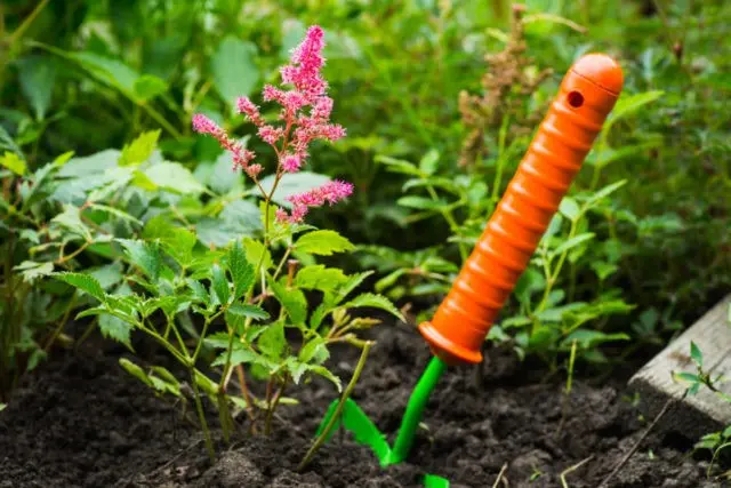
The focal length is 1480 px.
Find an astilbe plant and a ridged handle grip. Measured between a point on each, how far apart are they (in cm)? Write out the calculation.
Astilbe plant: at (249, 270), depth ~ 52.5 cm
Ridged handle grip: at (524, 209), depth ~ 57.6 cm
Difference in the image plane ~ 10.6 cm
Depth difference = 57.6 - 52.5 = 5.1 cm
Straight-line distance = sqrt(difference in the image plane**2 + depth difference**2) = sqrt(10.6**2 + 5.1**2) = 11.8 cm
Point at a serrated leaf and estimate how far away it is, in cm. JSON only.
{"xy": [593, 338], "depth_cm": 65.9}
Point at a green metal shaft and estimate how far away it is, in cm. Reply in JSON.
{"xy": [416, 410], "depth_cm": 61.1}
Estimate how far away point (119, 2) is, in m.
0.857
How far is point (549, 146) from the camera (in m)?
0.570
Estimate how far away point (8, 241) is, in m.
0.622
